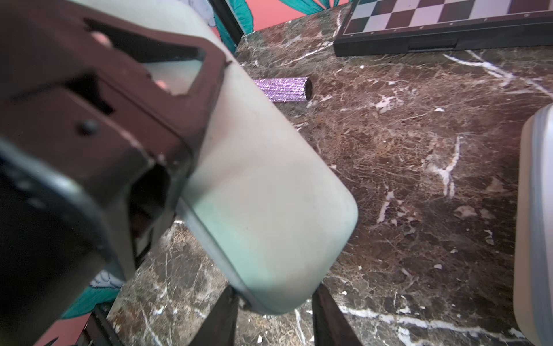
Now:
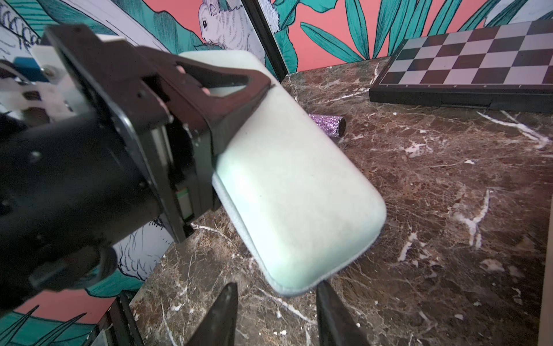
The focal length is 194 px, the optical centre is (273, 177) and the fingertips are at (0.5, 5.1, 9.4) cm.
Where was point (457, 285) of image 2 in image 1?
[434, 237]
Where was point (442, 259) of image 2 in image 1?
[419, 214]
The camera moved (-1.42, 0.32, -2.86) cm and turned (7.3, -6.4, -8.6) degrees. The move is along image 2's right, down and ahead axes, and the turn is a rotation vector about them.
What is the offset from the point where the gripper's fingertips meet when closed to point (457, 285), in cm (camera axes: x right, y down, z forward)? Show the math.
Same point in image 1: (434, 237)
Lens distortion: small, but non-square pixels can throw off triangulation
Depth by eye ≈ 20.0 cm
Right of the camera ≈ 19.0 cm
Down from the camera ≈ 10.4 cm
From the fingertips = (right, down, depth) - fingertips = (19.0, 10.4, 20.0) - (0.5, 5.1, 9.4) = (18.5, 5.3, 10.6) cm
If I closed now, would that point be between the fingertips? no
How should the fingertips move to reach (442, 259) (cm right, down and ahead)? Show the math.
Same point in image 1: (419, 214)
Lens distortion: small, but non-square pixels can throw off triangulation
Depth by eye ≈ 21.6 cm
Right of the camera ≈ 18.8 cm
Down from the camera ≈ 8.5 cm
From the fingertips = (right, down, depth) - fingertips = (18.8, 8.5, 21.6) - (0.5, 5.1, 9.4) = (18.3, 3.4, 12.2) cm
If I closed now, would that point be between the fingertips? no
